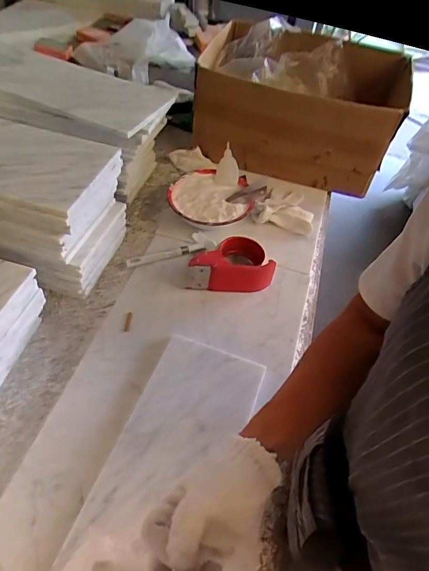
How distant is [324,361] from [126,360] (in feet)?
1.023

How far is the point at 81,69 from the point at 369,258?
1.662m

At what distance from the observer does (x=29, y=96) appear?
71.5cm

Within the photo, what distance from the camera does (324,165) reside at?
83.1cm

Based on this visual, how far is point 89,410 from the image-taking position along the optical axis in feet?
1.846

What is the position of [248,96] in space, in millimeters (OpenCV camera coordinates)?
(67, -372, 802)

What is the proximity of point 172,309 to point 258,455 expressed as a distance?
0.344m

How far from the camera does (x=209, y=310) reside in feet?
2.209

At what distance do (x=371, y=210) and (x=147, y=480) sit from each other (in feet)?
5.761

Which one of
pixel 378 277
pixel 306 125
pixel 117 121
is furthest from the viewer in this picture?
pixel 306 125

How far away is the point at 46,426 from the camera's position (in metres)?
0.540

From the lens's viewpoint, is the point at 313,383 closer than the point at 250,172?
Yes

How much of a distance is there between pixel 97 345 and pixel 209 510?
1.165 feet

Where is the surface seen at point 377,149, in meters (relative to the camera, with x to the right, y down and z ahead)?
(0.316, -0.264, 0.789)

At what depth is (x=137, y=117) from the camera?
678mm

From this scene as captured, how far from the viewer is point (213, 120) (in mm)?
830

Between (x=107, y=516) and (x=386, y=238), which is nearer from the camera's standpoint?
(x=107, y=516)

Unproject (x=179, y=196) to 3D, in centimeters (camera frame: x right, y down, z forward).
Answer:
(-6.8, -17.0, 77.8)

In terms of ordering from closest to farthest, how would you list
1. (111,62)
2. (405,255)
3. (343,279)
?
(405,255), (111,62), (343,279)

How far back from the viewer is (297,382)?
16.16 inches

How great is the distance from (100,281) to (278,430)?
0.442m

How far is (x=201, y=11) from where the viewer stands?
1306mm

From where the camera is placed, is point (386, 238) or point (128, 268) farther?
point (386, 238)
